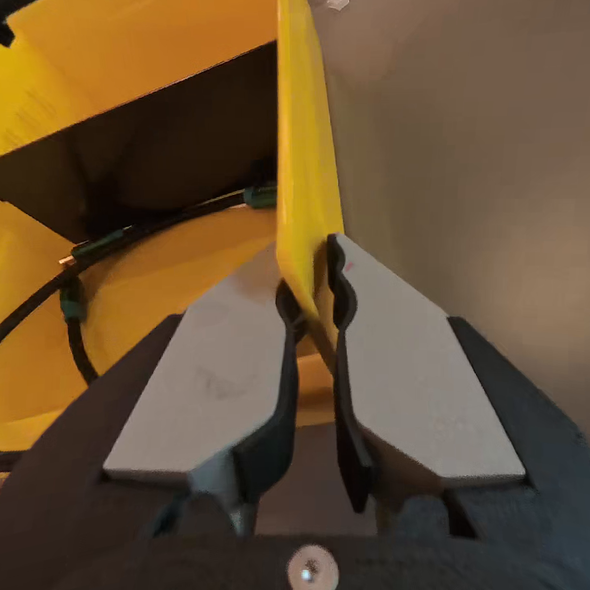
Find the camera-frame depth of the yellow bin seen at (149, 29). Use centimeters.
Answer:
Estimated at 29.2 cm.
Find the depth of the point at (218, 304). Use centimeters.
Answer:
Estimated at 10.0 cm.
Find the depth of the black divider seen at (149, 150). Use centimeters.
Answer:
Estimated at 22.4 cm.
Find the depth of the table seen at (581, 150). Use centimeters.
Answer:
Estimated at 19.7 cm.
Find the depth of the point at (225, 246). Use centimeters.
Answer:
Estimated at 24.6 cm.
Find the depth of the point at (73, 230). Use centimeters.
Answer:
Estimated at 27.3 cm.
